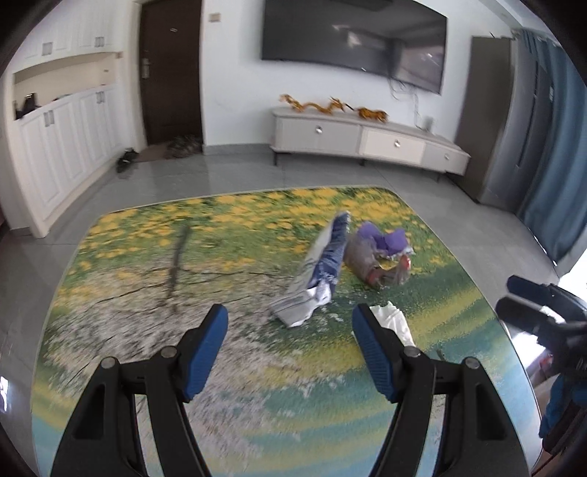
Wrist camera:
### Which has the larger depth value, the white tissue at [393, 321] or the crumpled purple wrapper at [389, 240]?
The crumpled purple wrapper

### Is the TV cabinet at [367, 139] located more distant from the camera compared to the flower-print cover at [154, 257]? Return a boolean.
True

### How far away from the viewer does the spot at [126, 99] sit in m?
1.54m

### Distance from the spot at [389, 175] to the crumpled purple wrapper at [389, 240] in m?
1.68m

### Which one's nearer, the spot at [370, 230] or the spot at [164, 74]?
The spot at [370, 230]

### Can you tell me whether the spot at [280, 129] or the spot at [389, 175] is closer to the camera?
The spot at [280, 129]

### Let me know the depth of the spot at [193, 164]. I need it in m.
1.61m

### Can you tell how far the spot at [307, 70] is from the camera in m?
1.33m

